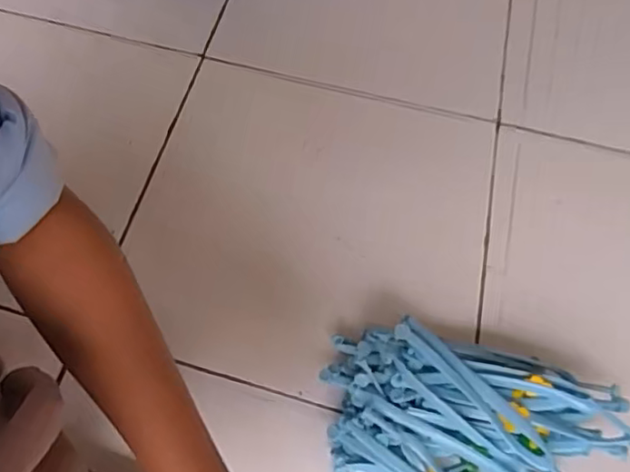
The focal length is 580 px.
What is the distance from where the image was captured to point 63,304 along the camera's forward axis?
0.924ft

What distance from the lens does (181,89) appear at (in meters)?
0.745

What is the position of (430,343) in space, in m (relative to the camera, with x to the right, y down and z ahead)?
(0.103, 0.097, 0.562)

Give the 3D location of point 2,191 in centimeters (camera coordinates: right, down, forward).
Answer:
(-15.0, -2.1, 25.8)

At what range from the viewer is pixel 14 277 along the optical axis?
0.288 metres

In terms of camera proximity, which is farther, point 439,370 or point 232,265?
point 232,265

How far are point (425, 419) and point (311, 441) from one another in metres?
0.108

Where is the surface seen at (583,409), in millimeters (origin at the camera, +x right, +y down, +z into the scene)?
(224, 145, 540)

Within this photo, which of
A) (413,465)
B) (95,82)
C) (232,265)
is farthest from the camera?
(95,82)

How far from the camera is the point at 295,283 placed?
64.9cm

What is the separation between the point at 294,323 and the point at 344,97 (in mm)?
296

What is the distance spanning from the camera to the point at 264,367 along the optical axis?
0.602 metres

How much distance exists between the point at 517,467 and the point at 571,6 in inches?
30.60

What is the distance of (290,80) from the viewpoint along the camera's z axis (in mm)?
742

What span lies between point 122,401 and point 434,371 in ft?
1.140

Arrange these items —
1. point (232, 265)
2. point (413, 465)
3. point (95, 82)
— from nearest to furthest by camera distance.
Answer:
point (413, 465)
point (232, 265)
point (95, 82)

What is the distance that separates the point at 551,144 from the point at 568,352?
0.848 ft

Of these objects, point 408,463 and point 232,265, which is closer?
point 408,463

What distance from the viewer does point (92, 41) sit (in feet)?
2.448

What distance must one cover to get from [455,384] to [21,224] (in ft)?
1.360

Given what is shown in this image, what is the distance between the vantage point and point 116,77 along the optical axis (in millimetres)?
765

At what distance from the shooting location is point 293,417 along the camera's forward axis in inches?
22.85

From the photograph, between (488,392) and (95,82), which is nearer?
(488,392)
